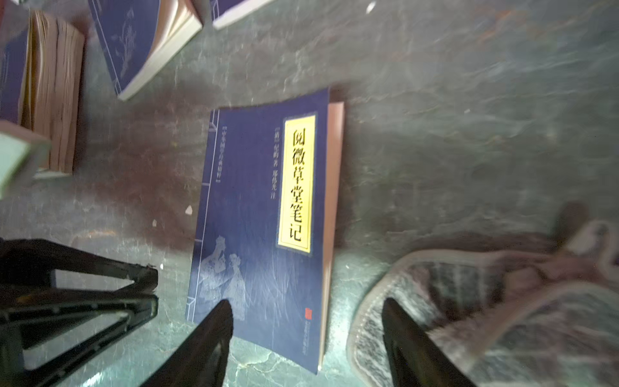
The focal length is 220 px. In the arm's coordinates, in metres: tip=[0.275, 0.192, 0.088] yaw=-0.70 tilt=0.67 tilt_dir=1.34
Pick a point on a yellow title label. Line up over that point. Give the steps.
Yellow title label: pixel (299, 128)
Spot straight below the gripper: (341, 273)
Gap right in the image ≈ -0.026 m
Gap up in the image ≈ 0.105 m
Image right, in the arm's axes = (cos(yaw), sin(yaw)) = (cos(-0.70), sin(-0.70)) = (0.765, -0.644)
Image up, in the arm's axes = (-sin(yaw), cos(yaw)) = (0.644, 0.765)
Move = gap right × image right + gap up × image up = -0.026 × (0.765, -0.644) + 0.105 × (0.644, 0.765) = (0.048, 0.097) m
Target = tip + move = (0.275, 0.192) + (0.048, 0.097) = (0.323, 0.289) m
Distance to move = √(0.048² + 0.097²) = 0.108 m
Lined up to begin with (within 0.02 m)? 0.108 ≥ 0.02, so no
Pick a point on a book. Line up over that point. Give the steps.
Book: pixel (265, 230)
Spot straight below the gripper: (341, 273)
Gap right in the image ≈ -0.060 m
Gap up in the image ≈ 0.031 m
Image right, in the arm's axes = (cos(yaw), sin(yaw)) = (cos(-0.70), sin(-0.70)) = (0.765, -0.644)
Image up, in the arm's axes = (-sin(yaw), cos(yaw)) = (0.644, 0.765)
Move = gap right × image right + gap up × image up = -0.060 × (0.765, -0.644) + 0.031 × (0.644, 0.765) = (-0.026, 0.062) m
Target = tip + move = (0.275, 0.192) + (-0.026, 0.062) = (0.249, 0.254) m
Distance to move = √((-0.026)² + 0.062²) = 0.067 m
Lined up to begin with (within 0.02 m)? 0.067 ≥ 0.02, so no
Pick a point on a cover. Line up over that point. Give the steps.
Cover: pixel (125, 20)
Spot straight below the gripper: (341, 273)
Gap right in the image ≈ -0.252 m
Gap up in the image ≈ 0.261 m
Image right, in the arm's axes = (cos(yaw), sin(yaw)) = (cos(-0.70), sin(-0.70)) = (0.765, -0.644)
Image up, in the arm's axes = (-sin(yaw), cos(yaw)) = (0.644, 0.765)
Move = gap right × image right + gap up × image up = -0.252 × (0.765, -0.644) + 0.261 × (0.644, 0.765) = (-0.025, 0.362) m
Target = tip + move = (0.275, 0.192) + (-0.025, 0.362) = (0.250, 0.554) m
Distance to move = √((-0.025)² + 0.362²) = 0.363 m
Lined up to begin with (within 0.02 m)? 0.363 ≥ 0.02, so no
